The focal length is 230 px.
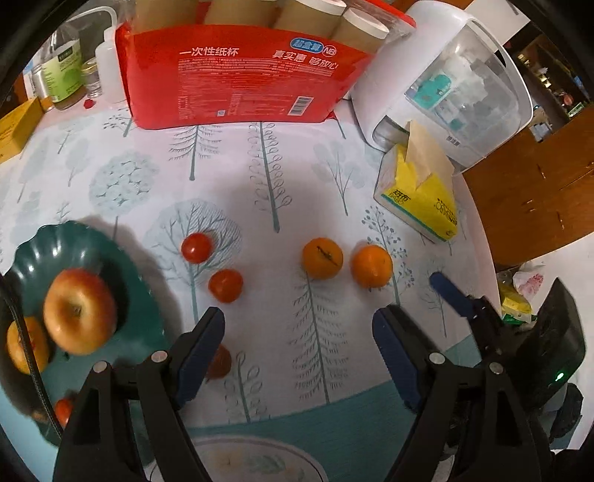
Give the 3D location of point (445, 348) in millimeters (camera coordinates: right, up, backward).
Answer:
(222, -144, -263)

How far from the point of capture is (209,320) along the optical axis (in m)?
0.098

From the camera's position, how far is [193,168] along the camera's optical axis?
218mm

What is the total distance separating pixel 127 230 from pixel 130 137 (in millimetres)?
130

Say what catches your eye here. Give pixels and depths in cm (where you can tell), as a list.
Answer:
- white plastic storage box (456,85)
- yellow tissue pack (419,197): 25.5 cm
- green scalloped plate (111,251): 14.6 cm
- apple (80,310)
- lychee (219,361): 15.3 cm

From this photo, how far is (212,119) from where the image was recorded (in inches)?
9.18

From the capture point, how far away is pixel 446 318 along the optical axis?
279mm

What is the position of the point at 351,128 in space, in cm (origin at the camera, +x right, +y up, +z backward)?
(9.3, 20.3, -33.0)

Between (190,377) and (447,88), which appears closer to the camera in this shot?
(190,377)

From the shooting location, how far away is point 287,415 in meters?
0.175

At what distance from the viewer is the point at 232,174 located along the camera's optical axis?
231mm

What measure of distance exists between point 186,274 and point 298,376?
0.139 m

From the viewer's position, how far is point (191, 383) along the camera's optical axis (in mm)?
68

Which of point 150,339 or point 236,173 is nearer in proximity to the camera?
point 150,339

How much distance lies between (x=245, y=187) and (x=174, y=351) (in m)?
0.190

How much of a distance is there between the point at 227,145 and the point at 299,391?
275mm

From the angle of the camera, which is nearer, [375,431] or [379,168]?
[375,431]

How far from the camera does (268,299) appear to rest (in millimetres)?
205
